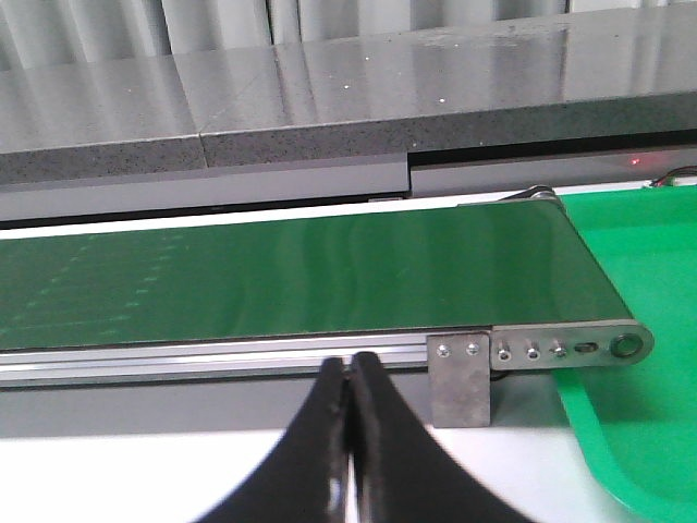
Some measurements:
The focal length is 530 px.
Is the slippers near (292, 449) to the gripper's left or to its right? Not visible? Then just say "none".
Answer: none
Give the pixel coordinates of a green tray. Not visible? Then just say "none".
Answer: (637, 282)
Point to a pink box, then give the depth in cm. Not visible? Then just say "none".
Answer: none
